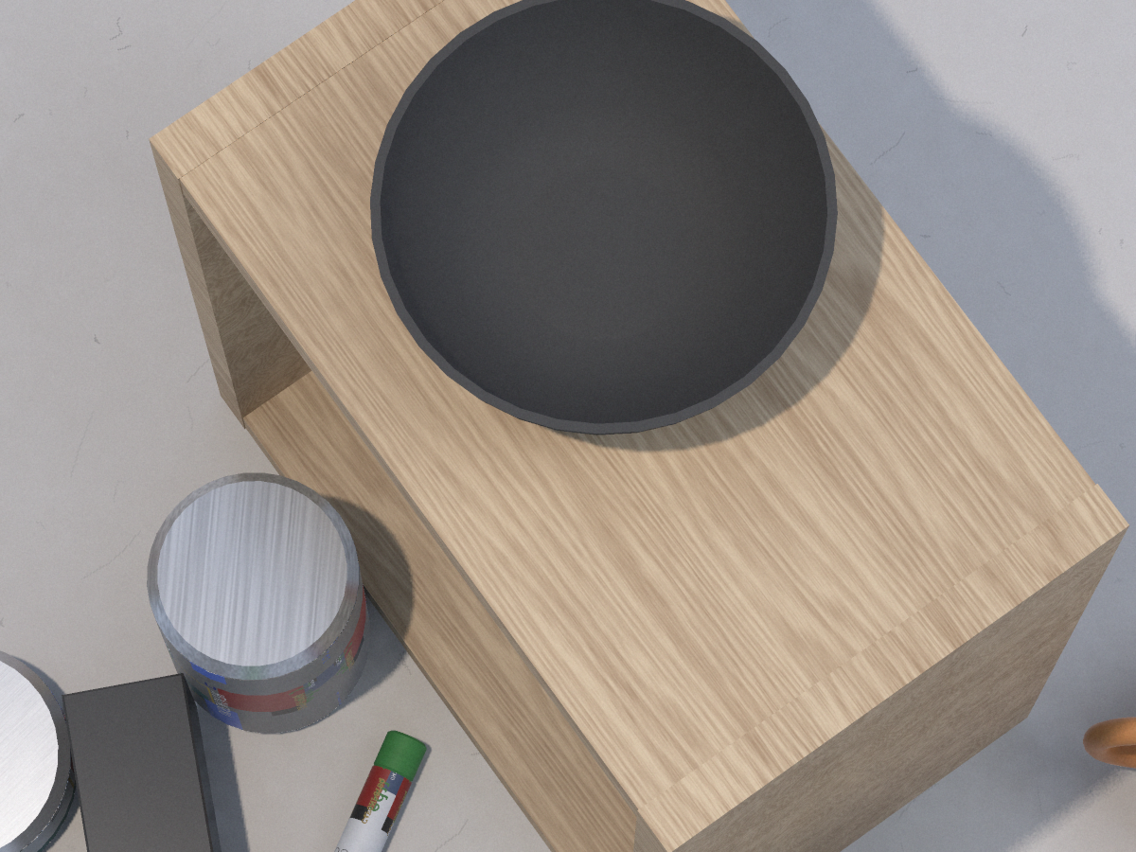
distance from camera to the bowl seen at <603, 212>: 1.4 m
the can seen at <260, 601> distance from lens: 1.6 m
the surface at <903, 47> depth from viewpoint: 1.8 m
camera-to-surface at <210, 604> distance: 1.6 m
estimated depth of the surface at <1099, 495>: 1.4 m
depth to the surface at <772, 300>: 1.4 m
